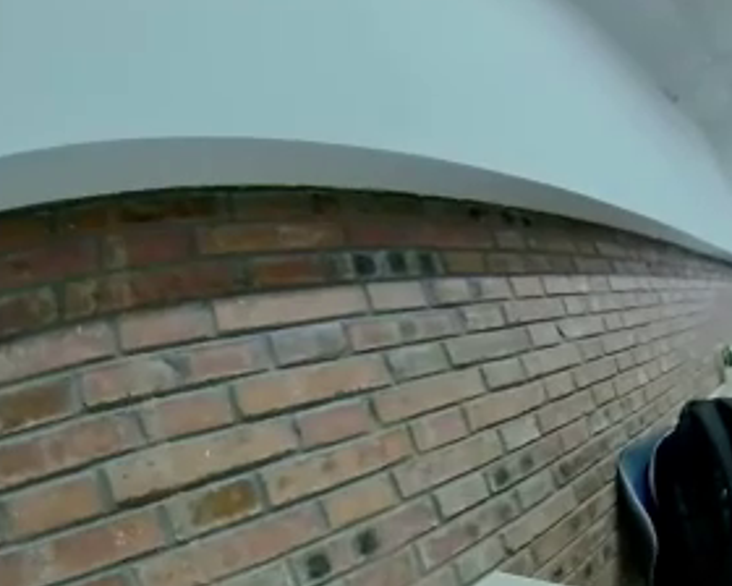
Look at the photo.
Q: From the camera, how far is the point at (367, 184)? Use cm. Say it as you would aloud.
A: sixty-eight centimetres
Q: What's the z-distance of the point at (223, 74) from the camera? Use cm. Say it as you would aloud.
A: fifty-three centimetres
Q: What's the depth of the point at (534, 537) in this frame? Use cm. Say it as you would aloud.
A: sixty-one centimetres
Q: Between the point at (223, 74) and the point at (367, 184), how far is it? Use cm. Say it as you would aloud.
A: twenty-seven centimetres
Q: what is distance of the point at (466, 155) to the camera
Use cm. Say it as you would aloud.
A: seventy centimetres
